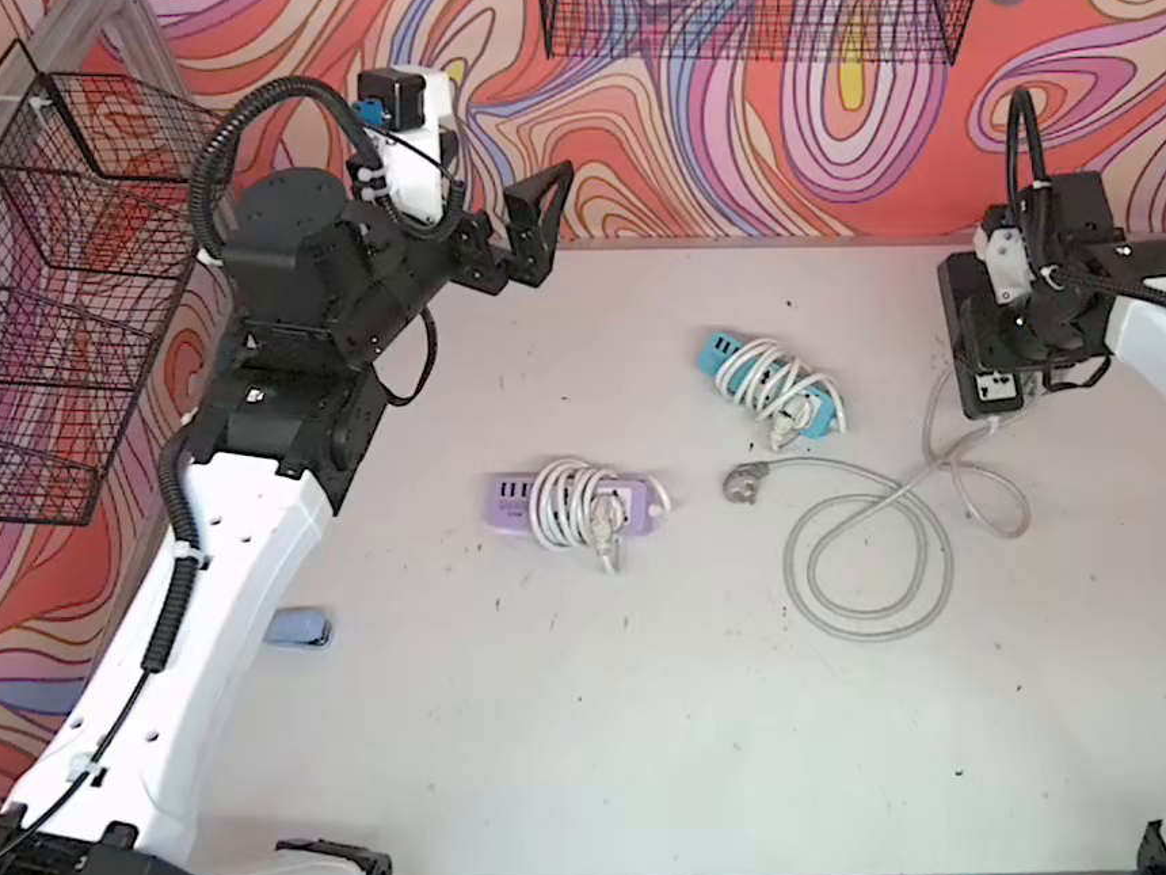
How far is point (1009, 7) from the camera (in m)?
1.030
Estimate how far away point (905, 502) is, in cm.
99.0
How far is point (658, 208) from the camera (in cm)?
122.4
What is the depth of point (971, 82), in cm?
110.5
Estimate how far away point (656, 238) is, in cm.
126.2
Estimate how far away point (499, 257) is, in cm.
63.2
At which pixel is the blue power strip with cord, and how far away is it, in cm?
(796, 404), 99.7 cm
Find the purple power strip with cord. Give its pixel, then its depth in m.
(574, 505), 0.920 m
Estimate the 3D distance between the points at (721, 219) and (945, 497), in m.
0.449
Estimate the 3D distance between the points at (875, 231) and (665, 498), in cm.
51.7
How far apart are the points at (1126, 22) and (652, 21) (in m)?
0.499
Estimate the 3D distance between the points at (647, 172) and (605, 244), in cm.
12.1
